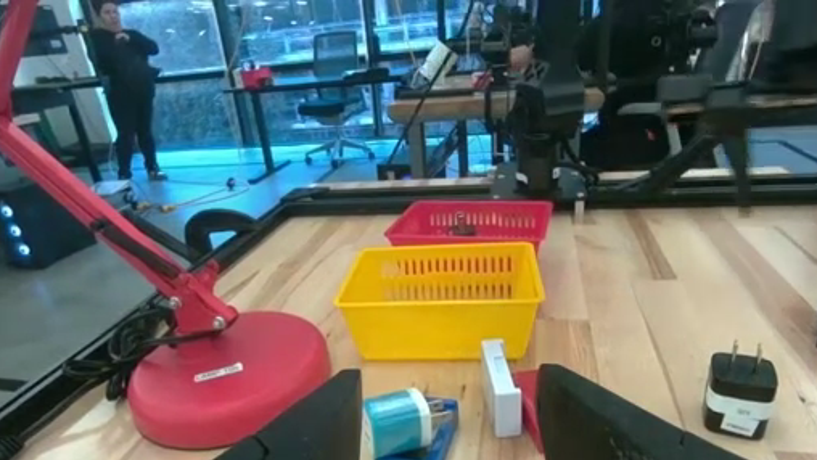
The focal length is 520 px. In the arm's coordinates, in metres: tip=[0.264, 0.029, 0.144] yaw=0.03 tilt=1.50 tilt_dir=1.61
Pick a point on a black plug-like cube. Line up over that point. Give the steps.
Black plug-like cube: at (738, 394)
Where the gripper would land: below the image
Gap right in the image: about 0.167 m
Gap up in the image: about 0.152 m
Image right, in the arm's axes = (cos(yaw), sin(yaw)) = (cos(0.03), sin(0.03)) = (1.000, 0.030)
Image up, in the arm's axes = (-sin(yaw), cos(yaw)) = (-0.030, 1.000)
Move = gap right * image right + gap up * image up = 0.167 * (1.000, 0.030) + 0.152 * (-0.030, 1.000) = (0.162, 0.157) m
Goal = tip + move = (0.264, 0.029) + (0.162, 0.157) = (0.426, 0.186) m
Length of the move = sqrt(0.162^2 + 0.157^2) = 0.226 m
Lined up before the move (within 0.02 m)? 0.226 >= 0.02, so no
